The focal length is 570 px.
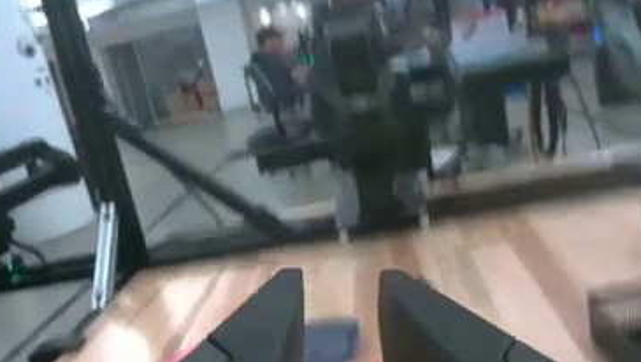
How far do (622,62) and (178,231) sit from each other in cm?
60.9

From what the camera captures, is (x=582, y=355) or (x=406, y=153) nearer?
(x=582, y=355)

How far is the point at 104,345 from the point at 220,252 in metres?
0.228

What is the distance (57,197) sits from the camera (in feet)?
2.988

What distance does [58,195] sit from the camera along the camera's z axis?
0.911 m

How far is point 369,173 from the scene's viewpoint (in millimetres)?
772

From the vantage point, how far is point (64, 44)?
29.51 inches

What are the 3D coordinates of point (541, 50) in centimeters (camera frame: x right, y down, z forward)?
(49.2, -29.2, 130.9)

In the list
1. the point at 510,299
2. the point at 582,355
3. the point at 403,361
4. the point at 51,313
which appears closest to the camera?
the point at 403,361

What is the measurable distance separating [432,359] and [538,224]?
0.659m

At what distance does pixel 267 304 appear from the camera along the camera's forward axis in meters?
0.087

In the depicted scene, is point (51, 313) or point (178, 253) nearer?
point (51, 313)

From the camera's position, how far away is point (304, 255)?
2.437 feet

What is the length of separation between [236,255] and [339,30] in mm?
341

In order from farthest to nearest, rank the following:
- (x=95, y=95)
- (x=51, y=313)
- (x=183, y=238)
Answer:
(x=183, y=238), (x=95, y=95), (x=51, y=313)

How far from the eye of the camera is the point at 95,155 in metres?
0.778

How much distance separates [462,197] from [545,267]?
8.34 inches

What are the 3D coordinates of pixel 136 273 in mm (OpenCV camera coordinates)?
(-266, 133, 806)

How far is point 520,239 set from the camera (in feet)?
2.148

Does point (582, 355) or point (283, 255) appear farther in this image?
point (283, 255)

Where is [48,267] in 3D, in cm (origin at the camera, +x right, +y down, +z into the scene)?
(-41.9, 13.4, 85.1)

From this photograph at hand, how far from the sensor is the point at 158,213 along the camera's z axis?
2.733 ft

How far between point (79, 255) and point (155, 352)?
0.355m
